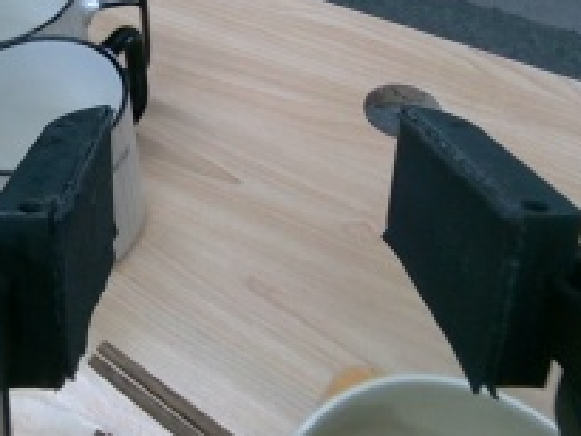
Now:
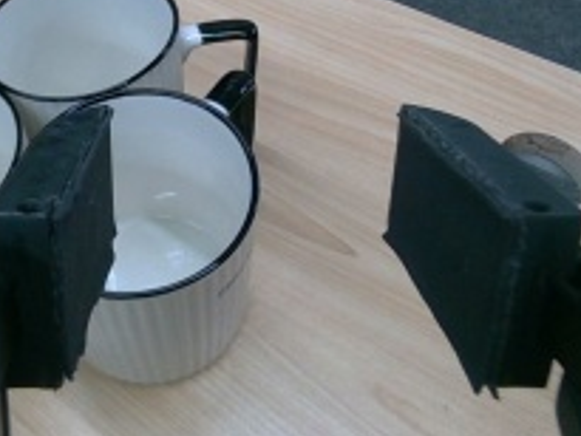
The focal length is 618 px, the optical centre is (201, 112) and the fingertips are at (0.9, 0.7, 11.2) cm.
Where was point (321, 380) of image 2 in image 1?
[203, 276]
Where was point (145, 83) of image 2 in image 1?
[47, 33]
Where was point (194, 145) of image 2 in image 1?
[86, 80]
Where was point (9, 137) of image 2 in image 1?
out of view
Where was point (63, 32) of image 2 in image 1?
out of view
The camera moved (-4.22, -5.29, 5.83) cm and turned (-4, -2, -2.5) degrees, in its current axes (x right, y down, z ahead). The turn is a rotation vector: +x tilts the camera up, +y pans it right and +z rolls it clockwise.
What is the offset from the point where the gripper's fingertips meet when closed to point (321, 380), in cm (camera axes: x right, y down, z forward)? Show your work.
Match in image 1: (203, 276)
Lens distortion: small
With the camera's turn undone = (203, 276) rotated by (4, 2, 2.5) degrees = (218, 231)
Shift in y = 231 - 380 = -149 px
Pixels from centre = 231 - 112 = 119 px
Depth = (focal length * move down - pixels from centre * move ahead) / shift = (618 * (-5.29) - 119 * 5.83) / (-149) = (-3269.22 - 693.77) / (-149) = -3962.99 / (-149) = 26.6 cm
Right of the camera = (x - centre x) * depth / focal length = (321 - 201) * 26.6 / 618 = 5.2 cm
Down from the camera = (y - centre y) * depth / focal length = (380 - 112) * 26.6 / 618 = 11.5 cm
From the fingertips = (right, down, depth) - fingertips = (5.2, 11.5, 26.6) - (0.9, 0.7, 11.2) = (4.3, 10.8, 15.4) cm
Between the fingers? no
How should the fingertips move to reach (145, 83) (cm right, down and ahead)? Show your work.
Match in image 1: (47, 33)
Lens distortion: small
With the camera's turn undone = (47, 33) rotated by (4, 2, 2.5) degrees = (73, -17)
Shift in y = -17 - 83 = -100 px
Pixels from centre = -17 - 112 = -129 px
Depth = (focal length * move down - pixels from centre * move ahead) / shift = (618 * (-5.29) - (-129) * 5.83) / (-100) = (-3269.22 - (-752.07)) / (-100) = -2517.15 / (-100) = 25.2 cm
Right of the camera = (x - centre x) * depth / focal length = (145 - 201) * 25.2 / 618 = -2.3 cm
Down from the camera = (y - centre y) * depth / focal length = (83 - 112) * 25.2 / 618 = -1.2 cm
From the fingertips = (right, down, depth) - fingertips = (-2.3, -1.2, 25.2) - (0.9, 0.7, 11.2) = (-3.2, -1.9, 14.0) cm
Between the fingers? no
